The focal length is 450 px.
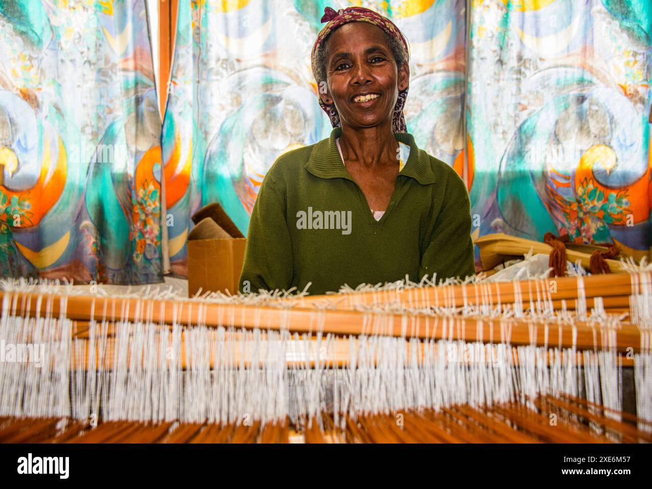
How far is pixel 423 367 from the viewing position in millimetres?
520

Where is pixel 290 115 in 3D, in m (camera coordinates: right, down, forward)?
(-0.18, -0.64, 2.24)

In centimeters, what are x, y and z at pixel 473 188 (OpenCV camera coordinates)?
(73, -28, 224)

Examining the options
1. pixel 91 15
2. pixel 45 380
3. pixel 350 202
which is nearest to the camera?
pixel 45 380

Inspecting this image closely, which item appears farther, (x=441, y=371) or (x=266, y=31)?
(x=266, y=31)

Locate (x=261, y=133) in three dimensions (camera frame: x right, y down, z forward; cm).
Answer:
(-32, -55, 223)

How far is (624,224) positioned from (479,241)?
98 cm

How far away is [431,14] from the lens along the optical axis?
2.20 m

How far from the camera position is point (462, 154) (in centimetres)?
225

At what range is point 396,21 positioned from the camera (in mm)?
2203

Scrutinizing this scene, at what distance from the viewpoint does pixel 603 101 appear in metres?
2.28

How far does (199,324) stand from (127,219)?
181 cm

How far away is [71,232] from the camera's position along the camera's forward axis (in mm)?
2079

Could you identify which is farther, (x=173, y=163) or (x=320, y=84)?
(x=173, y=163)

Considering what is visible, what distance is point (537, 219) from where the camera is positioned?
228 centimetres

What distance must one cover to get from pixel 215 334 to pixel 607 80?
8.27 feet

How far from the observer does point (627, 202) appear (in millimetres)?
2274

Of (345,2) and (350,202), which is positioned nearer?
(350,202)

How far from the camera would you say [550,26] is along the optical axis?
2.26 meters

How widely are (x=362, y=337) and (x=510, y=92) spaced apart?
213 cm

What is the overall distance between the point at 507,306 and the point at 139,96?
6.79 ft

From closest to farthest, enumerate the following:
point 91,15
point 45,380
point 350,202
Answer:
point 45,380, point 350,202, point 91,15

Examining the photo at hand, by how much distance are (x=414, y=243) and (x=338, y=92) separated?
395 millimetres
